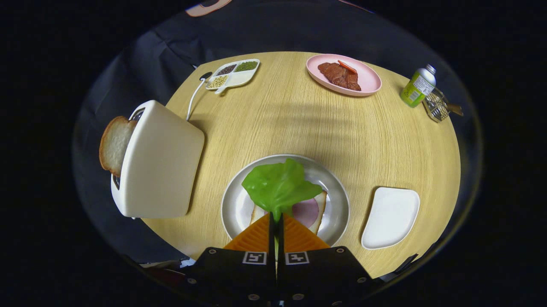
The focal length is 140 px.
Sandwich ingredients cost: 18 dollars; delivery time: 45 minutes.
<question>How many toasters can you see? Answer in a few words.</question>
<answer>One toaster</answer>
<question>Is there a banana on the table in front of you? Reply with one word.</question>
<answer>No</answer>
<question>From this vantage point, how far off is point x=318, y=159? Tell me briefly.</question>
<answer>The camera is 24.3 centimeters from point x=318, y=159.</answer>
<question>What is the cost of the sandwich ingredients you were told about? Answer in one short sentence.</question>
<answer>The sandwich ingredients cost 18 dollars.</answer>
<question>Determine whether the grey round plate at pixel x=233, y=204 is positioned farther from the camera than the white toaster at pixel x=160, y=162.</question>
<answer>Yes</answer>
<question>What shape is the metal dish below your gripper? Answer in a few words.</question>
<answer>It is round</answer>
